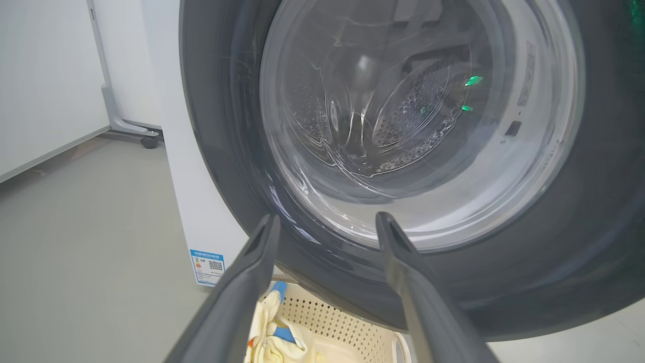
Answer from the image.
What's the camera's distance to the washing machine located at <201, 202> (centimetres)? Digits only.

41.3

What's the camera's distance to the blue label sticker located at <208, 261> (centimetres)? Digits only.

49.1

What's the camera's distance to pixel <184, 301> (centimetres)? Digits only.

53.3

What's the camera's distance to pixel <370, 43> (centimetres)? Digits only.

31.1

